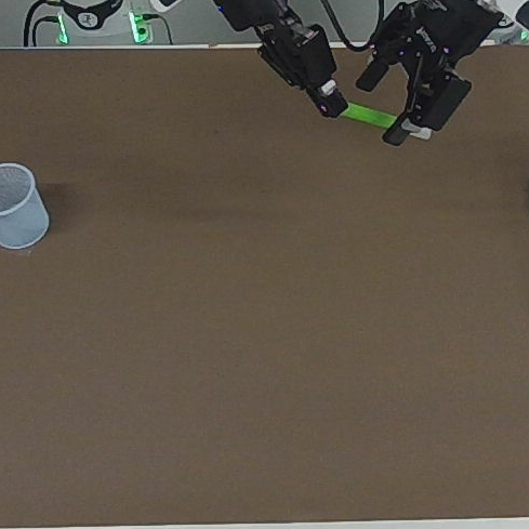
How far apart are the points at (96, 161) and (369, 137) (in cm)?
45.2
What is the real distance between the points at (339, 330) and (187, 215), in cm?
29.4
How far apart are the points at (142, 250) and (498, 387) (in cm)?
53.9
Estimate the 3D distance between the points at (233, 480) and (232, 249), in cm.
32.0
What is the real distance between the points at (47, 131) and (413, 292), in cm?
65.8
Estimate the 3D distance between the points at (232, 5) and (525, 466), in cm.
65.5
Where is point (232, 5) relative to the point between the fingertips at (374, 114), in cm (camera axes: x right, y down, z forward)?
-14.6, -9.4, -9.4
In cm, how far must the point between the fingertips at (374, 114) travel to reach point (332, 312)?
34.1
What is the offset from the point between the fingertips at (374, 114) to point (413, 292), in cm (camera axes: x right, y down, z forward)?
8.2, 23.7, 23.7
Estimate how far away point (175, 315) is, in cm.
93.5
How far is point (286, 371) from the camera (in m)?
0.891
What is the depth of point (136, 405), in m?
0.861
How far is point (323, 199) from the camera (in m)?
1.050
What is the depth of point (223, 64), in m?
1.217
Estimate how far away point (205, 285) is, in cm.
96.3
